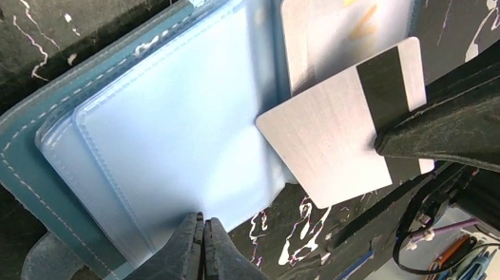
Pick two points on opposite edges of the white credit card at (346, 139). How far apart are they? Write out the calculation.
Physical size ≈ 5.3 cm
Endpoints: (290, 168), (425, 101)
Size in pixels = √((425 − 290)² + (168 − 101)²) = 151 px
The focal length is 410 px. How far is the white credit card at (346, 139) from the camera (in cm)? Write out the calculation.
Depth = focal length × physical size ÷ size in pixels = 410 × 5.3 ÷ 151 = 14.4 cm
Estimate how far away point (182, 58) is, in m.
0.100
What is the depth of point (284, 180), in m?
0.174
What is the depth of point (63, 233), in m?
0.111
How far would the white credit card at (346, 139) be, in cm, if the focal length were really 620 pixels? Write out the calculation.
Depth = focal length × physical size ÷ size in pixels = 620 × 5.3 ÷ 151 = 21.8 cm
